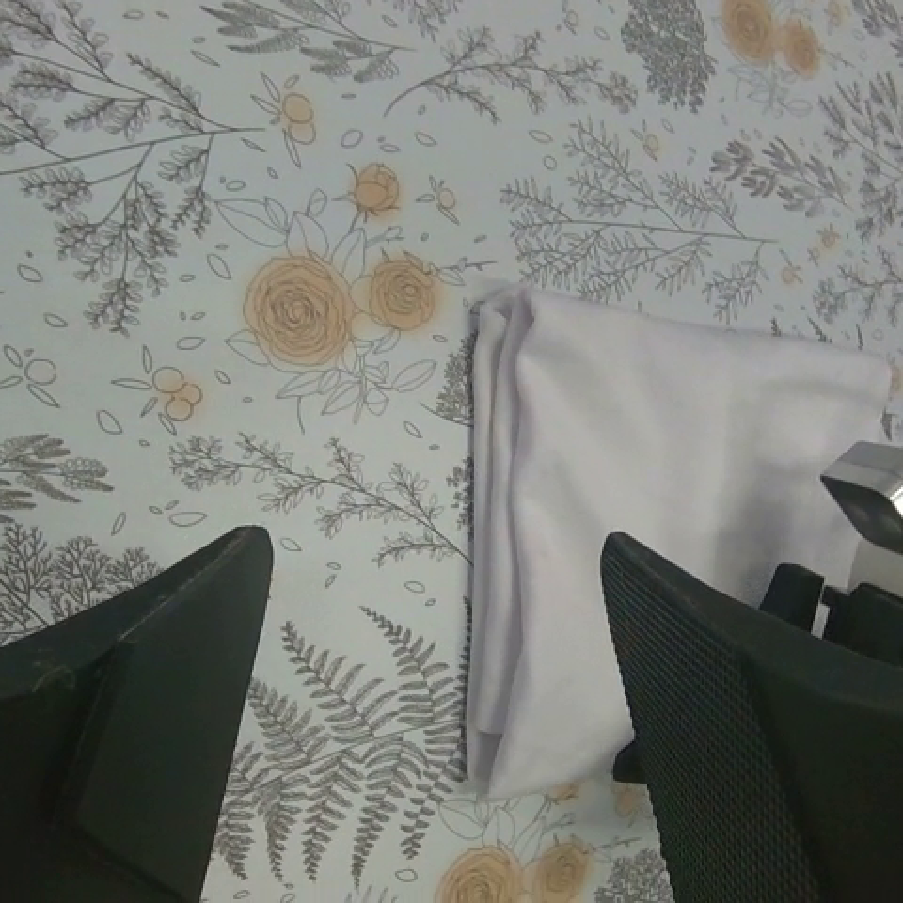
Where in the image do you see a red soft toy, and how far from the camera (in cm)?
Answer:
This photo doesn't show any red soft toy.
Would the gripper still be short of the white t-shirt @ (657, 478) after advancing 9 cm in the direction it points? Answer yes or no.
Answer:
Yes
